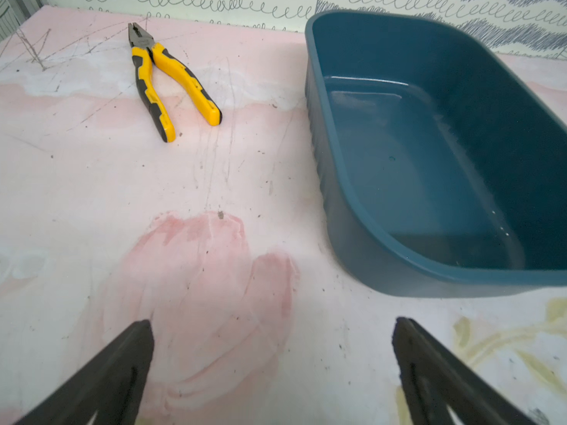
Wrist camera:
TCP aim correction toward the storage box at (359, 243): Right 1.7 inches, up 0.3 inches
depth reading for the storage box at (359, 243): 5.0 inches
